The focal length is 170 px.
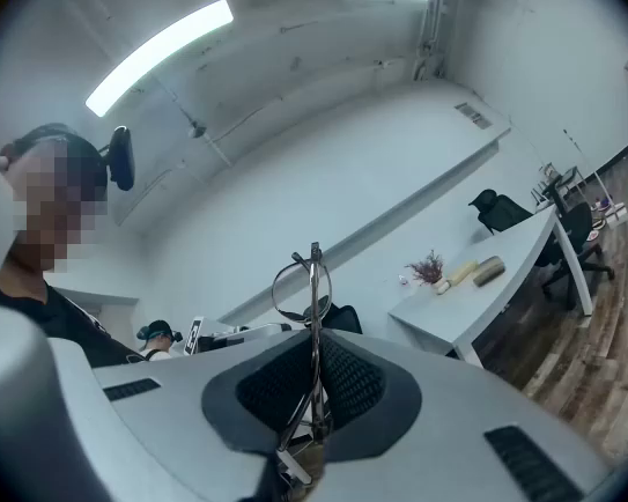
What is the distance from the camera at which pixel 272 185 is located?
173.7cm

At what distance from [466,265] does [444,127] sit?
186.4 centimetres

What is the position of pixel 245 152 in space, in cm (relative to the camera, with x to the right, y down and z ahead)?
(-82.6, -118.5, 186.8)

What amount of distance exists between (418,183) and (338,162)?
32.31 inches

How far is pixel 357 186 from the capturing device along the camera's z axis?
61.82 inches

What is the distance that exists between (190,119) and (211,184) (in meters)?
0.849

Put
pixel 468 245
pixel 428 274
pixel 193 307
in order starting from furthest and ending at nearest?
pixel 193 307
pixel 468 245
pixel 428 274

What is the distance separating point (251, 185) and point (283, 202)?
1.543ft

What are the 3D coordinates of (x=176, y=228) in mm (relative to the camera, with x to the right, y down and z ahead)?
(-1715, -272, 1863)

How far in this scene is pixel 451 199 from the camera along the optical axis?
151.8 cm

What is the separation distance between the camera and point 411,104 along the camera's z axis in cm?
172.2

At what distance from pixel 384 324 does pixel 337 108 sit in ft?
8.357

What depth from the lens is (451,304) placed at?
70.4 centimetres

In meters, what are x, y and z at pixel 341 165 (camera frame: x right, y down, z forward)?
(0.278, -0.859, 1.651)

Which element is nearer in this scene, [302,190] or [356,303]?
[356,303]

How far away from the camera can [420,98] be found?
5.661 feet

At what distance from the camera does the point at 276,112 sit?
5.342 feet

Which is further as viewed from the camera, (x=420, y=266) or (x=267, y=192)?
(x=267, y=192)

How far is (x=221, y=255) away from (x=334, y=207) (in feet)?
3.969

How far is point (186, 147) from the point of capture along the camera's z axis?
1454 mm

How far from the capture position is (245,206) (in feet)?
5.698

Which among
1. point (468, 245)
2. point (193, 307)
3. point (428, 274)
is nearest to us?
point (428, 274)

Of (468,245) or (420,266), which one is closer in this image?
(420,266)
